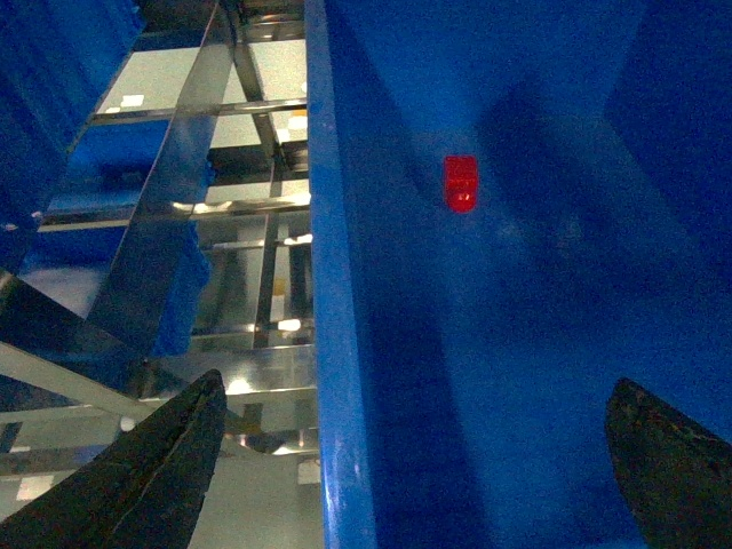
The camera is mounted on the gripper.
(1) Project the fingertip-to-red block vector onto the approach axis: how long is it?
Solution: approximately 366 millimeters
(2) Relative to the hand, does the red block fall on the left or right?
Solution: right
